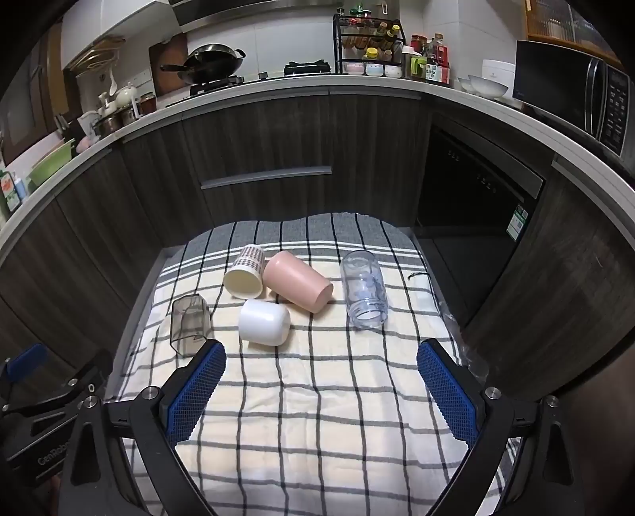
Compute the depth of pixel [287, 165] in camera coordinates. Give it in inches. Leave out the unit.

37.2

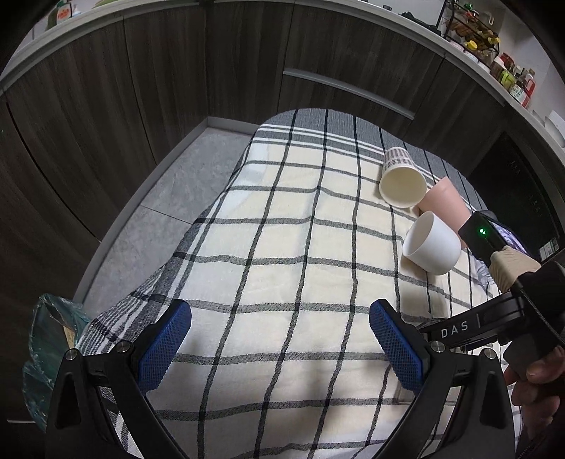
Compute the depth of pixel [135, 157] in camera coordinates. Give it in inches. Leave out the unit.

25.2

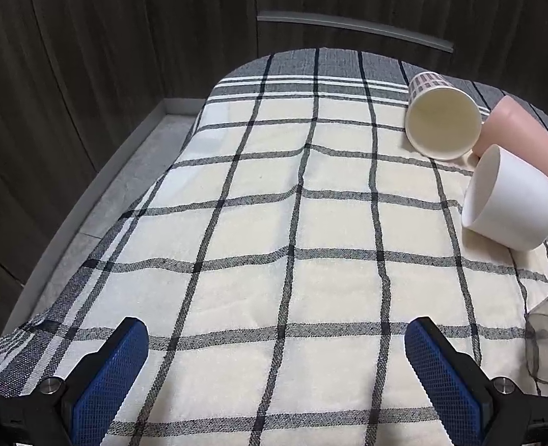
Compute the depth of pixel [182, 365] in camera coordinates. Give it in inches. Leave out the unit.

6.0

